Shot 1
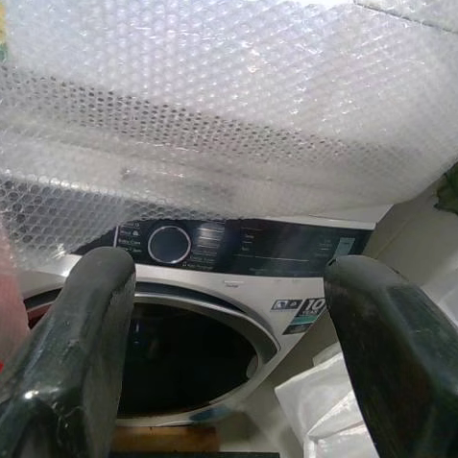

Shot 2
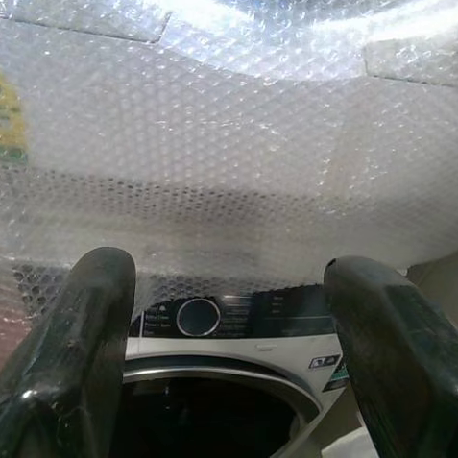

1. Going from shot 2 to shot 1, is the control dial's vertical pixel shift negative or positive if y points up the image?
positive
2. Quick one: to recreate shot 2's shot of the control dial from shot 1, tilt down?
no
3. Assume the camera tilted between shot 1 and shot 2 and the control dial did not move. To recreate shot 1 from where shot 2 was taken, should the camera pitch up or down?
down
